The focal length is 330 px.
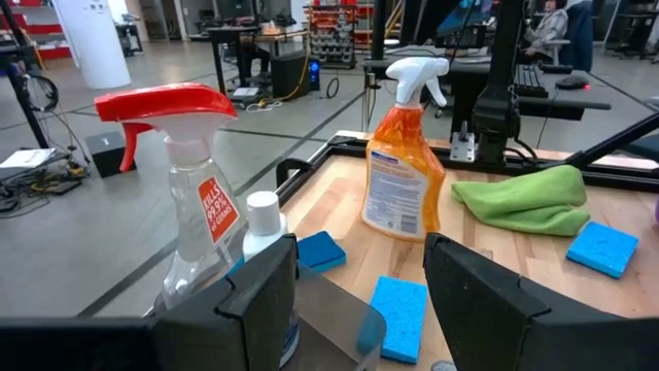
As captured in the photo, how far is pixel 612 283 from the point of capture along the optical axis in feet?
1.392

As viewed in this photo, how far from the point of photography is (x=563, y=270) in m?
0.450

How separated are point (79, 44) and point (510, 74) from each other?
6.075 m

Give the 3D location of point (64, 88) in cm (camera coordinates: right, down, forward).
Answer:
(-407.4, -152.9, 501.4)

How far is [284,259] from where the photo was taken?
86 mm

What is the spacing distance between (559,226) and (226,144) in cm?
320.9

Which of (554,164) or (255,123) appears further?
(255,123)

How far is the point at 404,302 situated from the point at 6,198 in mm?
3237

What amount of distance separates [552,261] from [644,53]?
689.3 cm

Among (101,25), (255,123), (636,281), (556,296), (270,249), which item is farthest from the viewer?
(101,25)

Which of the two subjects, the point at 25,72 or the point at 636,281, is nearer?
the point at 636,281

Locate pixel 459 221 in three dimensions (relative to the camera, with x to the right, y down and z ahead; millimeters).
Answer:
(215, 55, 563)

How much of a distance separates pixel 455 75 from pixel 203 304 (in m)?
1.147

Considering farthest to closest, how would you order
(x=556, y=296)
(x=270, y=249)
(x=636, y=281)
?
1. (x=636, y=281)
2. (x=270, y=249)
3. (x=556, y=296)

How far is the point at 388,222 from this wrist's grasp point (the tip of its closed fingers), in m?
0.417

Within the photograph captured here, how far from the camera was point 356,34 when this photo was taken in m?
5.935

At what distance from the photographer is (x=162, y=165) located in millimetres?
2930

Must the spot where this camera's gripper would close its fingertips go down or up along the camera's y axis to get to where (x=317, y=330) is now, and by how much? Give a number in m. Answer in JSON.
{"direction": "down", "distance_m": 0.140}

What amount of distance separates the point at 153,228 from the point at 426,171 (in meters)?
2.064

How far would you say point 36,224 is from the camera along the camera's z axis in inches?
85.48

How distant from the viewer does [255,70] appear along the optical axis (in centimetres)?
523.3

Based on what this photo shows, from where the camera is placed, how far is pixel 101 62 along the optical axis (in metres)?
4.962

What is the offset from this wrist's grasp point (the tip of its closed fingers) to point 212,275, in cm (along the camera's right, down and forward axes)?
(-11.5, 5.7, 18.2)

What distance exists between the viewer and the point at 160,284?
165.4 cm

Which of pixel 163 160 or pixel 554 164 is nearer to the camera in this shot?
pixel 554 164

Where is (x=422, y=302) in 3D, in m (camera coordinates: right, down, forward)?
(0.106, 0.133, 0.389)

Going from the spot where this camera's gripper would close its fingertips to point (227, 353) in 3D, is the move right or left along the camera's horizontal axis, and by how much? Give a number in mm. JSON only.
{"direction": "left", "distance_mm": 27}
